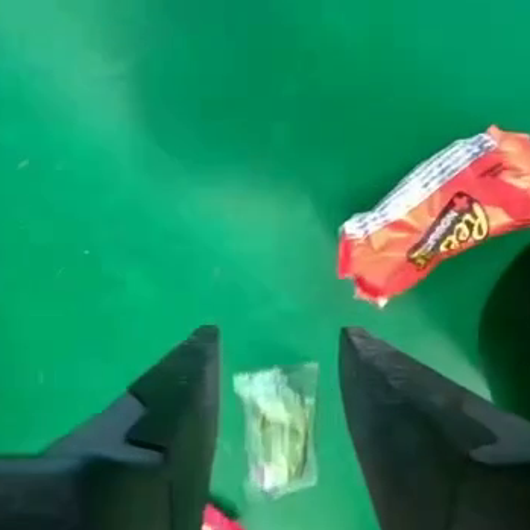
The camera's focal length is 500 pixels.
Q: Is the right half of the image free of the orange candy wrapper?
A: no
Q: If this photo were flipped top to bottom, which half would the orange candy wrapper appear in, left or right?
A: right
